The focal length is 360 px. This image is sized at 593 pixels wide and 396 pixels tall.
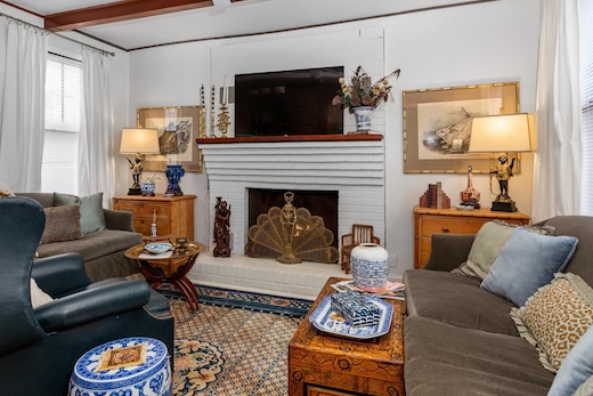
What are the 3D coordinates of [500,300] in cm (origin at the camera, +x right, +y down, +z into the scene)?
(100, 51, 185)

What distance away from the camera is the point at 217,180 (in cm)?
405

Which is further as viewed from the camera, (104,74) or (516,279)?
(104,74)

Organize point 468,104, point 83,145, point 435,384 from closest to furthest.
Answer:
point 435,384 → point 468,104 → point 83,145

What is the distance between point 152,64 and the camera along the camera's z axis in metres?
4.40

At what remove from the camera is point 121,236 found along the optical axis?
10.9ft

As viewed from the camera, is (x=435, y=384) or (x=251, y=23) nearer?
(x=435, y=384)

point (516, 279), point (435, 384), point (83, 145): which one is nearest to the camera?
point (435, 384)

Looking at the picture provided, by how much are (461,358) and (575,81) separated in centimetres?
212

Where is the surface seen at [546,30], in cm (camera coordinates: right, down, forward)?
(193, -129, 283)

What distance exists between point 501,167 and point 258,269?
7.46ft

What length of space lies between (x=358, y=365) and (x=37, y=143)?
3639mm

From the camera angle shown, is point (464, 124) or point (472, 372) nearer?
point (472, 372)

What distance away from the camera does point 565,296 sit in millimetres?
1451

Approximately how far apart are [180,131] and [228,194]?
1.01 meters

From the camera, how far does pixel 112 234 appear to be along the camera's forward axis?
3.37m

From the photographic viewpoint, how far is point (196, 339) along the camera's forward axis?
2.37 m

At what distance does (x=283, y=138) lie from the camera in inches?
139

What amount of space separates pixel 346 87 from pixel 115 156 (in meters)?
2.95

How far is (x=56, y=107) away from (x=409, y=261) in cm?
396

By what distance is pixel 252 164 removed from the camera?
3828 millimetres

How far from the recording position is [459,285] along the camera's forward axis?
6.65 feet

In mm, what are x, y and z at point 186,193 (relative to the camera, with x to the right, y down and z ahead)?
(-1314, -57, 4312)
